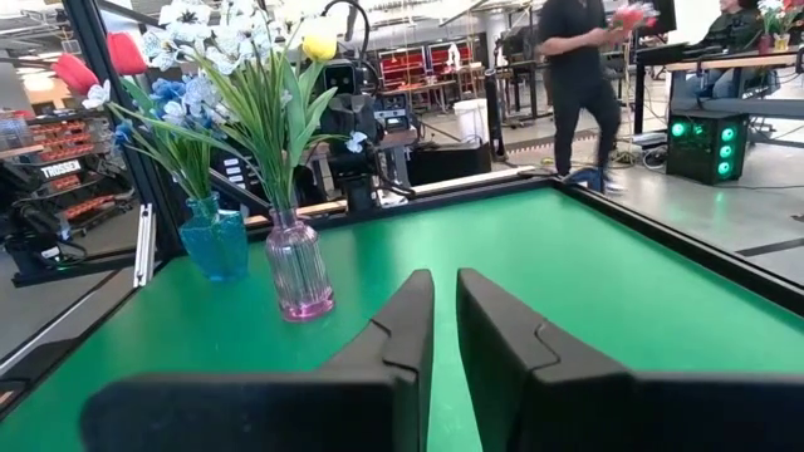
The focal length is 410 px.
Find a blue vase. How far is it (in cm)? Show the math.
Position in the image: (216, 241)
Edges: (202, 199), (228, 279)
Span in the image = √((228 - 202)² + (279 - 199)²) = 84 px
True span ≈ 12.1 cm
Distance = focal length · true span / span in the image = 410 · 12.1 / 84 = 59.1 cm
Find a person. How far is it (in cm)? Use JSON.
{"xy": [581, 75], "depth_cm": 247.1}
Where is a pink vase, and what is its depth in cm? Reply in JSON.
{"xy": [299, 271], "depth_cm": 45.6}
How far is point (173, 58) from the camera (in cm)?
37.5
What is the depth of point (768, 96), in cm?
292.4
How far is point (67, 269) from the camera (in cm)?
73.4
